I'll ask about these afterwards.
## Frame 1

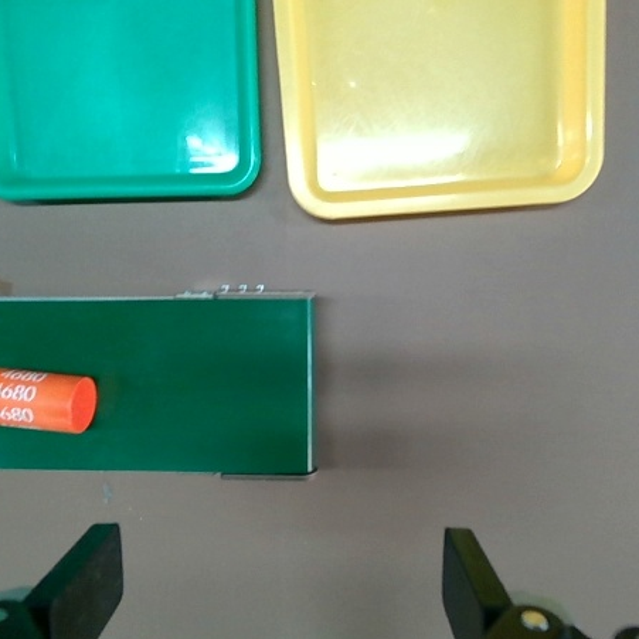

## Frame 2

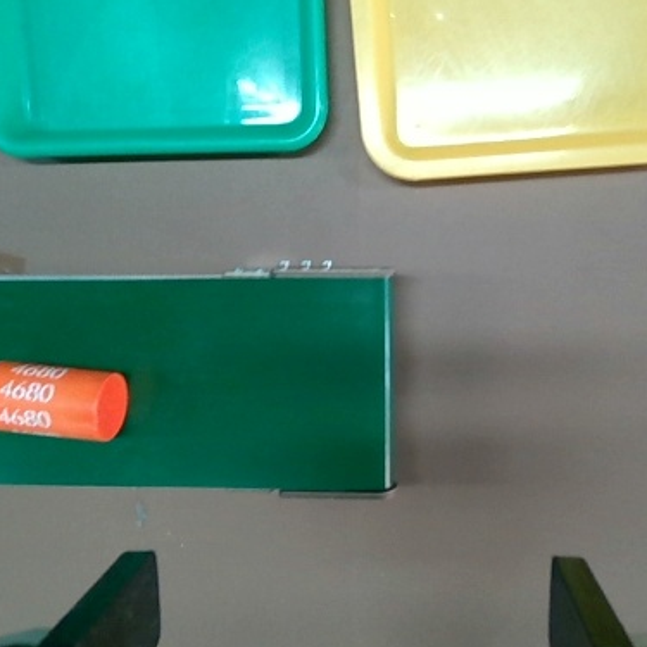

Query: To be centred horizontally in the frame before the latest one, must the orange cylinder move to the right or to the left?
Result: right
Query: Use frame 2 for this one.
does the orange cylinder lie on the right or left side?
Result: left
